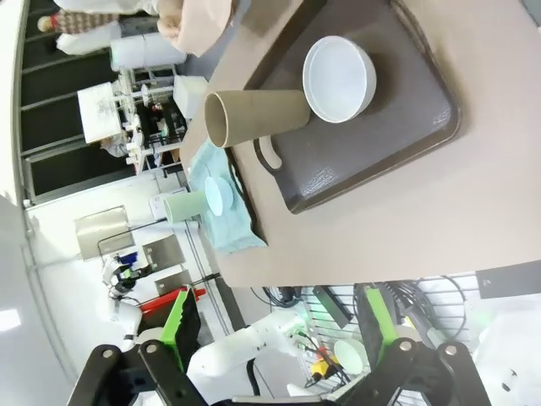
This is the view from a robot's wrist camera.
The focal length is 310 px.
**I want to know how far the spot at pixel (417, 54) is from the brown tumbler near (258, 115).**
Approx. 23.2 centimeters

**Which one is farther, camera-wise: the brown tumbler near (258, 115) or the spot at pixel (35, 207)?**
The spot at pixel (35, 207)

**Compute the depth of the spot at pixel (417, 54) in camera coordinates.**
Approx. 30.7 centimeters

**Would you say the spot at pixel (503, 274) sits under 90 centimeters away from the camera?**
Yes

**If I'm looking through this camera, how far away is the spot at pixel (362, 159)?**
Approx. 46.1 centimeters

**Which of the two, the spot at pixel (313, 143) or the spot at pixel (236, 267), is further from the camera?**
The spot at pixel (236, 267)

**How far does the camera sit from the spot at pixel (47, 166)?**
Approx. 328.6 centimeters

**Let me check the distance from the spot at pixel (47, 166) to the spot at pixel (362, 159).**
Approx. 413.2 centimeters

